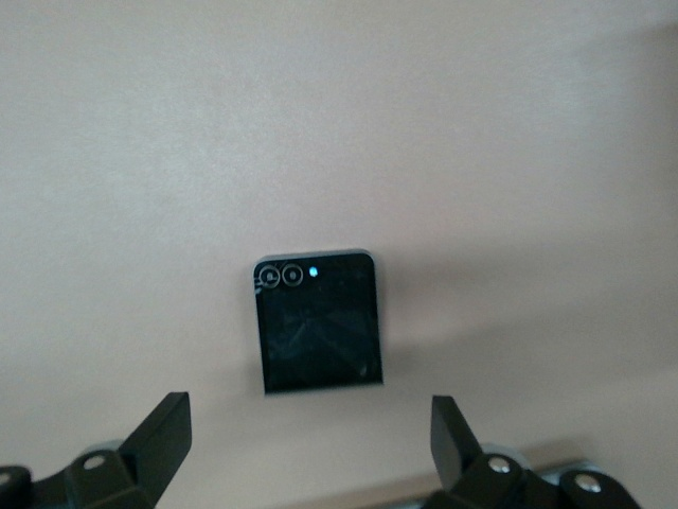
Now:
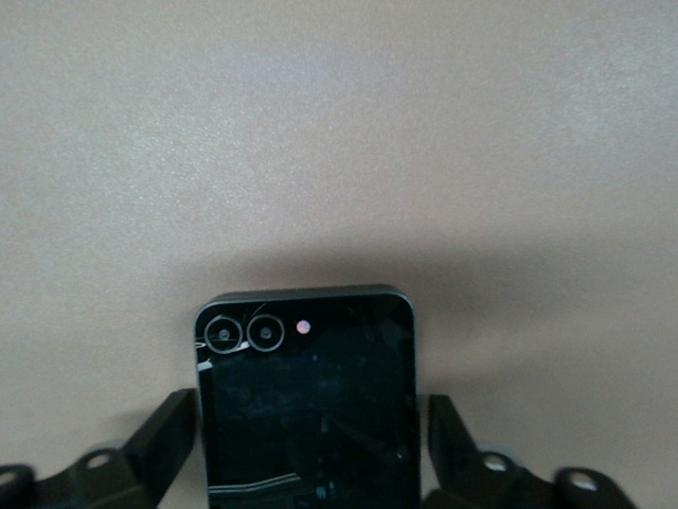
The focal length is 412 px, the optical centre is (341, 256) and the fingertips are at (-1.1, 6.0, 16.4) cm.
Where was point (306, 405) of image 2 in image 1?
[315, 315]
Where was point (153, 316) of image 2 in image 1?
[225, 270]
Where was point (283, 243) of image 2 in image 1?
[300, 226]
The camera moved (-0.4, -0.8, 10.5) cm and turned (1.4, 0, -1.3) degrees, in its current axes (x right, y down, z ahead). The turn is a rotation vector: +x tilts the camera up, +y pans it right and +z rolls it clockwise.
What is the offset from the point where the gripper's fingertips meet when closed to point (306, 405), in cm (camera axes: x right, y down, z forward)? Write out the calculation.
Match in image 1: (315, 315)
Lens distortion: small
Without the rotation = (315, 315) rotated by (-1.4, 0, 1.3) degrees = (313, 325)
Parallax in y = 325 - 405 = -80 px
Pixels from centre = 325 - 256 = 69 px
Depth = (focal length × move down - pixels from centre × move ahead) / parallax = (412 × (-0.8) - 69 × 10.5) / (-80) = (-329.6 - 724.5) / (-80) = -1054.1 / (-80) = 13.2 cm
Right of the camera = (x - centre x) × depth / focal length = (306 - 341) × 13.2 / 412 = -1.1 cm
Down from the camera = (y - centre y) × depth / focal length = (405 - 256) × 13.2 / 412 = 4.8 cm
From the fingertips = (right, down, depth) - fingertips = (-1.1, 4.8, 13.2) - (-1.1, 6.0, 16.4) = (0.0, -1.2, -3.2) cm
Between the fingers? maybe
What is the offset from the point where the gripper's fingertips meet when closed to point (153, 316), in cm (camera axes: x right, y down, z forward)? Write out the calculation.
Match in image 1: (225, 270)
Lens distortion: small
Without the rotation = (225, 270) rotated by (-1.4, 0, 1.3) degrees = (224, 277)
Parallax in x = 224 - 153 = 71 px
Pixels from centre = 224 - 341 = -117 px
Depth = (focal length × move right - pixels from centre × move ahead) / parallax = (412 × (-0.4) - (-117) × 10.5) / 71 = (-164.8 - (-1228.5)) / 71 = 1063.7 / 71 = 15.0 cm
Right of the camera = (x - centre x) × depth / focal length = (153 - 341) × 15.0 / 412 = -6.8 cm
Down from the camera = (y - centre y) × depth / focal length = (316 - 256) × 15.0 / 412 = 2.2 cm
From the fingertips = (right, down, depth) - fingertips = (-6.8, 2.2, 15.0) - (-1.1, 6.0, 16.4) = (-5.7, -3.8, -1.4) cm
Between the fingers? no
